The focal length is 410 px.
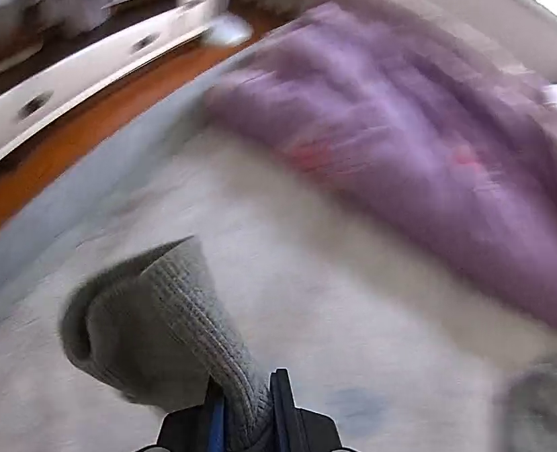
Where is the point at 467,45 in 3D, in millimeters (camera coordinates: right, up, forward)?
(487, 476, 915)

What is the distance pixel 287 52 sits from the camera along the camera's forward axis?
2.300ft

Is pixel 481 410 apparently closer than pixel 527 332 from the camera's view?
Yes

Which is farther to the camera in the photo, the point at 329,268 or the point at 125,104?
the point at 125,104

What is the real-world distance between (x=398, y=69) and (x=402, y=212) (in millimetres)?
399

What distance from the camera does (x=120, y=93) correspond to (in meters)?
1.539

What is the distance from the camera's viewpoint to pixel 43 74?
41.85 inches

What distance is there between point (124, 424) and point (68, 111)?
138.2 centimetres

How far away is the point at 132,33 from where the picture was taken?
140.0 centimetres

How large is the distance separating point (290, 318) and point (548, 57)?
3009 millimetres

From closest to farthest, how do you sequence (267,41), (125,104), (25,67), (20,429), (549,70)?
1. (20,429)
2. (267,41)
3. (25,67)
4. (125,104)
5. (549,70)

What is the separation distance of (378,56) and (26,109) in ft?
3.276

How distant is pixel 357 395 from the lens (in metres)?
0.409

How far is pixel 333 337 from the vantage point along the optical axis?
0.449m

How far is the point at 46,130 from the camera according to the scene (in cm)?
128.8

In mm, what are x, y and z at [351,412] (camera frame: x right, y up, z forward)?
(78, -191, 393)

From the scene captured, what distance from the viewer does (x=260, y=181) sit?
580 mm

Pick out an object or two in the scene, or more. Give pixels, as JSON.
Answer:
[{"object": "wooden floor", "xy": [87, 140]}]
